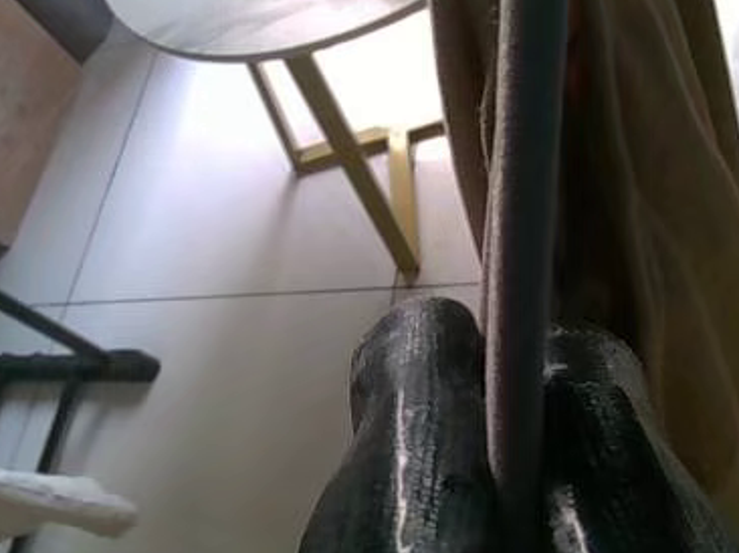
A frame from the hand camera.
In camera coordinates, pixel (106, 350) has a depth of 1.203 meters.
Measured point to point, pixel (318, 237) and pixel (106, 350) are 0.358 meters apart.
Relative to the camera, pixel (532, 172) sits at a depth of 0.063 meters.
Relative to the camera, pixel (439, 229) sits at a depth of 1.055 meters.
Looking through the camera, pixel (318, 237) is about 1.138 meters away.
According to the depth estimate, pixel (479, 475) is 0.064 meters from the camera.
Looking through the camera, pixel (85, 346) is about 1.128 meters away.
